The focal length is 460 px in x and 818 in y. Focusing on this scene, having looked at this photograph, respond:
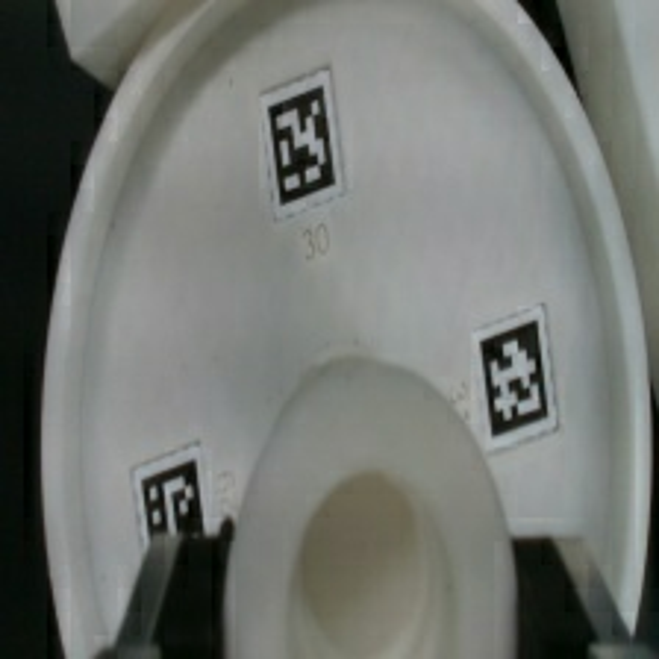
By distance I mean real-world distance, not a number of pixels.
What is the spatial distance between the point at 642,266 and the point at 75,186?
0.648 ft

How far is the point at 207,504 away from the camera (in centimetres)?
17.1

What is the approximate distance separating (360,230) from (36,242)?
12.0 centimetres

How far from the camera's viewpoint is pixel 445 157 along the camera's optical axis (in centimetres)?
16.5

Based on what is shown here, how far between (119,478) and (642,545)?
0.181 meters

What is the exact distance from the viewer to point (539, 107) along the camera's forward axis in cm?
15.8

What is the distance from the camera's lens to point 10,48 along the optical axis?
17.2 centimetres

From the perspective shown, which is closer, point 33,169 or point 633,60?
point 633,60

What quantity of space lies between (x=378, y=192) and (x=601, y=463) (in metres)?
0.096

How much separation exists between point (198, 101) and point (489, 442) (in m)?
0.125

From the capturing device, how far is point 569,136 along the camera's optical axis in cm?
15.3

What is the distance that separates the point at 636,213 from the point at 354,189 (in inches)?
3.60

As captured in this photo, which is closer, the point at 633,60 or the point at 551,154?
the point at 633,60

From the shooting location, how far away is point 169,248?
0.168 m

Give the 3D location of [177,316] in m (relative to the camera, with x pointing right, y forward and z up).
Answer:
(-0.057, 0.169, 0.002)

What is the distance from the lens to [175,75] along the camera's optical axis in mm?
163

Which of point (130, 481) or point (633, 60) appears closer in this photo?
point (633, 60)

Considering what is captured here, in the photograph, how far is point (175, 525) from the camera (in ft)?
0.564

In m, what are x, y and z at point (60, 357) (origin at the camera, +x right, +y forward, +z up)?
(-0.092, 0.158, -0.006)

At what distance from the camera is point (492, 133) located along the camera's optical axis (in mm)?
164

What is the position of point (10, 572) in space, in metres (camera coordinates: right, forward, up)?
(-0.123, 0.177, -0.053)
